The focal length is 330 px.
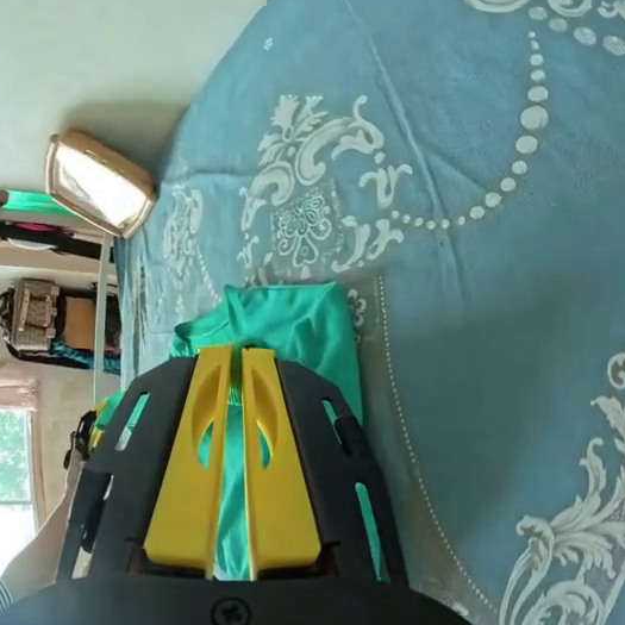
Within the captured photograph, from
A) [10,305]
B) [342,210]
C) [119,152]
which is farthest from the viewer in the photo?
[10,305]

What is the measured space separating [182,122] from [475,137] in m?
0.94

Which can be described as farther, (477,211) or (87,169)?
(87,169)

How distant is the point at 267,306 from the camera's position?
46.5 cm

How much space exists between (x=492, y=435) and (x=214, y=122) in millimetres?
812

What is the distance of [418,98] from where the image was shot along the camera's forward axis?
1.046 ft

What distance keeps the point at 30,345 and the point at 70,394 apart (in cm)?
116.5

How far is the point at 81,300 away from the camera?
268.6 centimetres

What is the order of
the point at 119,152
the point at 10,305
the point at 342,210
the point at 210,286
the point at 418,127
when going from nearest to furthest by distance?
the point at 418,127
the point at 342,210
the point at 210,286
the point at 119,152
the point at 10,305

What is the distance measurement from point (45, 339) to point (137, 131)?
7.625ft

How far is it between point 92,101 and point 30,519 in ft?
15.08

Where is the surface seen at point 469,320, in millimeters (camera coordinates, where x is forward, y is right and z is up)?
(268, 132, -4)

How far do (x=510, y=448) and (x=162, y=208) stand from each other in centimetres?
110.7

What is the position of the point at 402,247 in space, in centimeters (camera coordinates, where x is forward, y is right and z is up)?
(32.9, 9.1, 6.5)

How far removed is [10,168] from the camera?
0.93 metres

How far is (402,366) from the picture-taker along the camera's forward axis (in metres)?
0.31

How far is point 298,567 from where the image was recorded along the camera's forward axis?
0.06 meters

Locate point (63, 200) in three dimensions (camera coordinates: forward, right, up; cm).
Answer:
(113.3, -103.8, 53.2)

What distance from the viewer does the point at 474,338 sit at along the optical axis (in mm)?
263

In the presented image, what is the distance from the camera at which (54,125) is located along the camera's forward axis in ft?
2.63

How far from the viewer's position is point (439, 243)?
0.980 ft

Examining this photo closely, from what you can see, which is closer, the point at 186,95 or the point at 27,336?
the point at 186,95
